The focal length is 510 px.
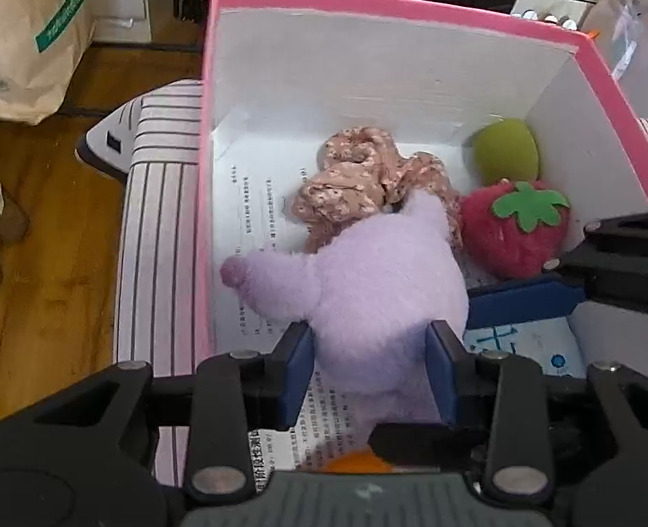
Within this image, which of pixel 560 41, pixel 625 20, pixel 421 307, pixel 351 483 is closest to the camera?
pixel 351 483

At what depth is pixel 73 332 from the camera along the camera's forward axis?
2.798ft

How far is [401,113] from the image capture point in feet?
0.946

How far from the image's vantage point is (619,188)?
0.229 meters

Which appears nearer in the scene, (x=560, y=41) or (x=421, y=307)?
(x=421, y=307)

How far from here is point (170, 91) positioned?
313 mm

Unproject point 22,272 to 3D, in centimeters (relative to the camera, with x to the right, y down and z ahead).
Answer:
(-59.3, 3.1, 88.5)

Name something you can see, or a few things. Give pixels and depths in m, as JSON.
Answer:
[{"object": "purple plush toy", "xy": [384, 291], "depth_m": 0.156}, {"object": "red strawberry plush", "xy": [515, 229], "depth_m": 0.255}, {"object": "green plush ball", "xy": [505, 150], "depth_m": 0.292}, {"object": "floral scrunchie", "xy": [371, 184], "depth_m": 0.252}, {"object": "pink box", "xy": [604, 82], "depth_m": 0.230}]

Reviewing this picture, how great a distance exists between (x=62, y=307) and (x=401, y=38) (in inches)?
33.38

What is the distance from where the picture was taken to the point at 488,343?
9.95 inches

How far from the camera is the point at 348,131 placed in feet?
0.939

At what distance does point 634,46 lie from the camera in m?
1.022

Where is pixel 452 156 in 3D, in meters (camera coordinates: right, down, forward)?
(0.081, -0.068, 0.314)

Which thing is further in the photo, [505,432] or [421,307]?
[421,307]

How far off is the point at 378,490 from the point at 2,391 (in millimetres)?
961

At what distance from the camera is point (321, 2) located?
0.215 m

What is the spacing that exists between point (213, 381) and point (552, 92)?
26.3cm

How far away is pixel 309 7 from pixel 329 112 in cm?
7.3
